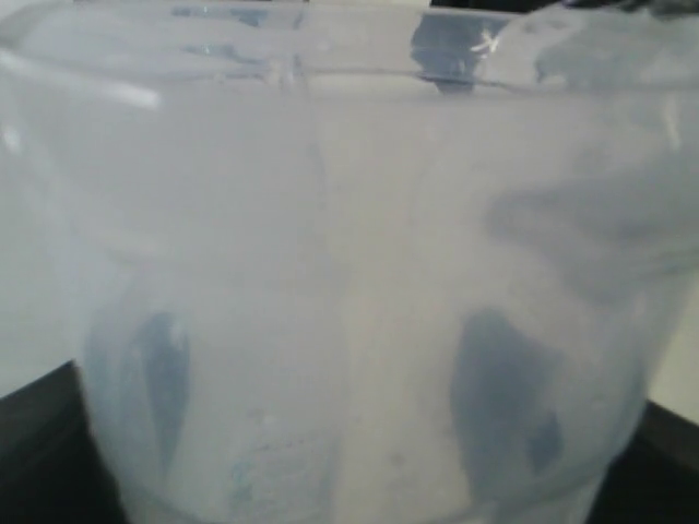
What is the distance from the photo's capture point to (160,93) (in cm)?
26.8

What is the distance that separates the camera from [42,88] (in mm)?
260

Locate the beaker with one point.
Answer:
[351,273]

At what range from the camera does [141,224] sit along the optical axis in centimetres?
24.0

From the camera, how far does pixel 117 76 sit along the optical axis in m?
0.270

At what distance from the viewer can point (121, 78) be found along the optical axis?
27.0 centimetres

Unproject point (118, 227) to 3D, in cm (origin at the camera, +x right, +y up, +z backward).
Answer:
(-10.1, 0.4, -23.8)

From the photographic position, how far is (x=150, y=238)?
238 millimetres

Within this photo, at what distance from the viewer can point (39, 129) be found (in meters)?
0.251

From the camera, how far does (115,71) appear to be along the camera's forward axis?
27.1cm

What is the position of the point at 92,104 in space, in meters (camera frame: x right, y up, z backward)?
(-0.122, 0.064, -0.259)
